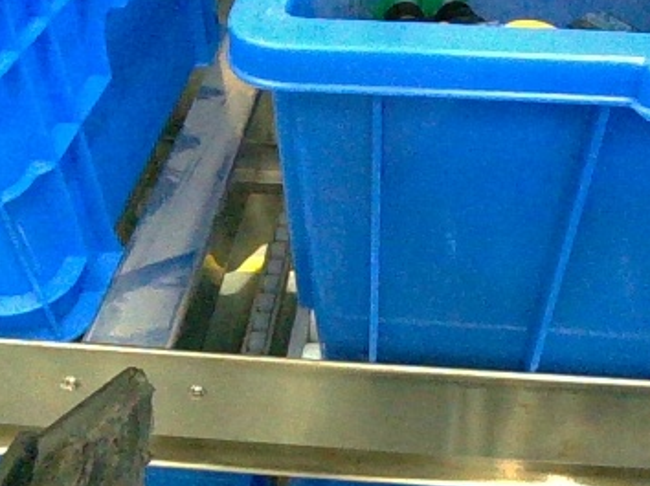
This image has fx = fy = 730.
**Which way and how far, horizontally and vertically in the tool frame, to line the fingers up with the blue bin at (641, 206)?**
7.7 centimeters to the right, 4.0 centimeters down

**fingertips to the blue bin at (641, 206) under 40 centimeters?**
Yes

